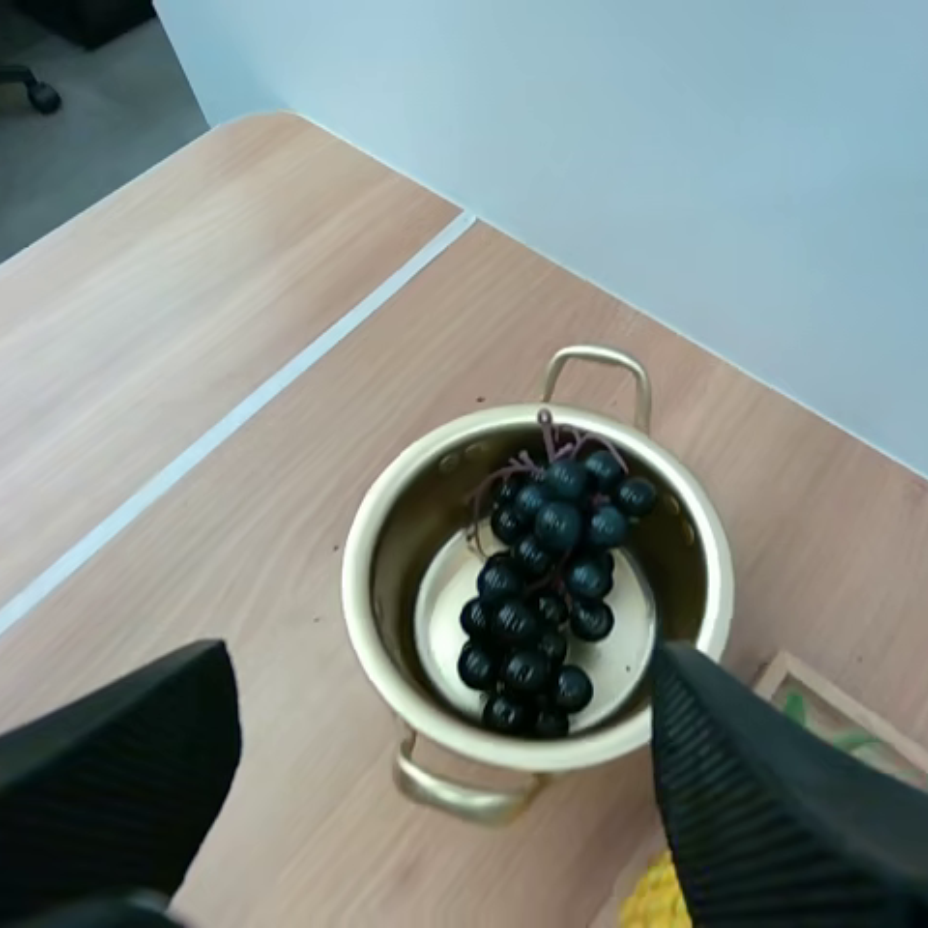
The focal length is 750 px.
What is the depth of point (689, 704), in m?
0.098
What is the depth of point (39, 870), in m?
0.071
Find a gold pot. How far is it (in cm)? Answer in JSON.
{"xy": [405, 594], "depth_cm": 36.5}
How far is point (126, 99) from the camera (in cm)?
177.9
